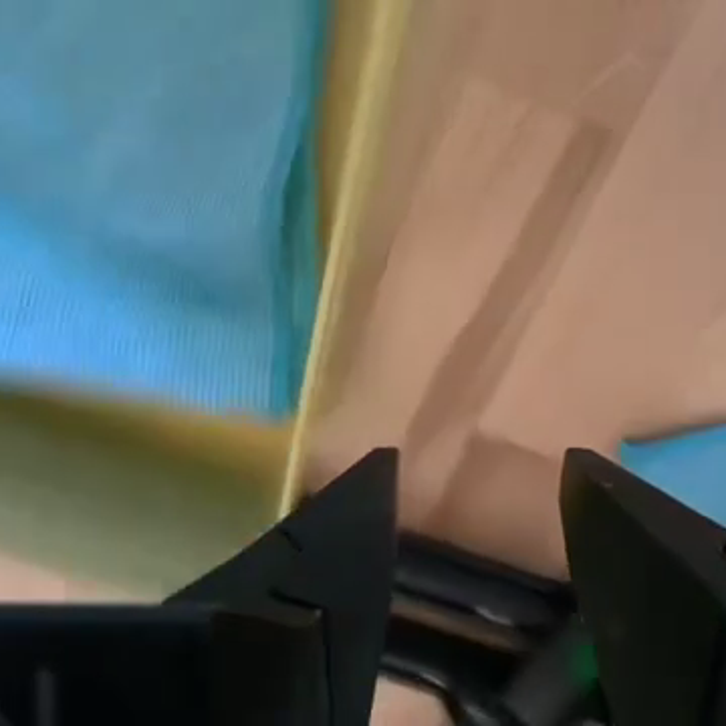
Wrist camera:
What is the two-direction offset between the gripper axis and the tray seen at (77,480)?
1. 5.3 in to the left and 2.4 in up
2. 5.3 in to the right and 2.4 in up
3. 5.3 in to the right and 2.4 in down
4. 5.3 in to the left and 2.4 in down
4.
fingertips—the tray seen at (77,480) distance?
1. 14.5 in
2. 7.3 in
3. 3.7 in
2.
